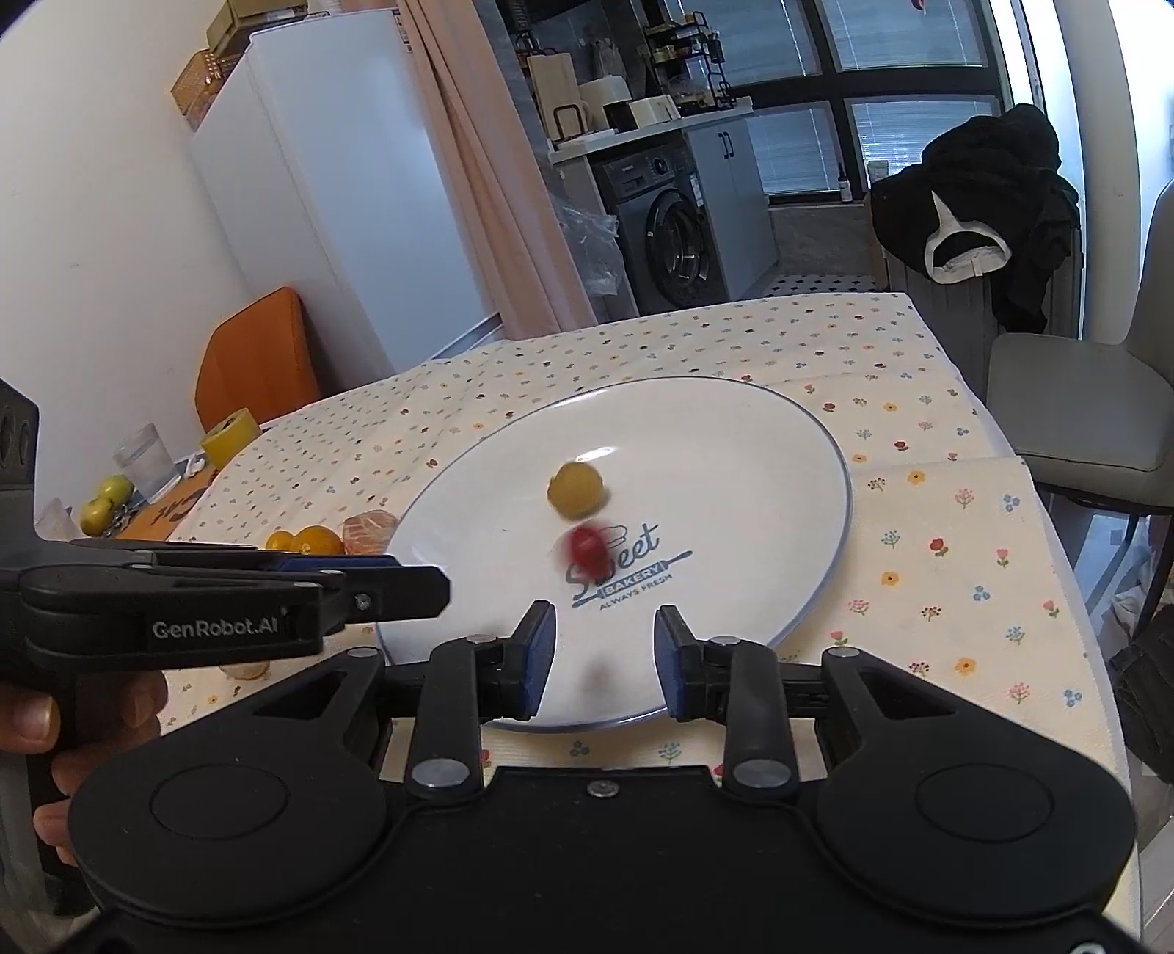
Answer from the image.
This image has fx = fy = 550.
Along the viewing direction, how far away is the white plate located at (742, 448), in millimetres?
Depth: 253mm.
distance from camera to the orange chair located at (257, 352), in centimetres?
108.1cm or so.
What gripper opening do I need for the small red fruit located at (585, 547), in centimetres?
Approximately 1.9cm.
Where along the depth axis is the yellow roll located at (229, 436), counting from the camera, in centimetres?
About 55.0cm from the camera.
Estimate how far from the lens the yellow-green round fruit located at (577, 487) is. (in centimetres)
Roughly 26.4cm from the viewpoint.
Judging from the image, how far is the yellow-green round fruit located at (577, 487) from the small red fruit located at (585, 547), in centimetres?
Roughly 4.2cm in a straight line.
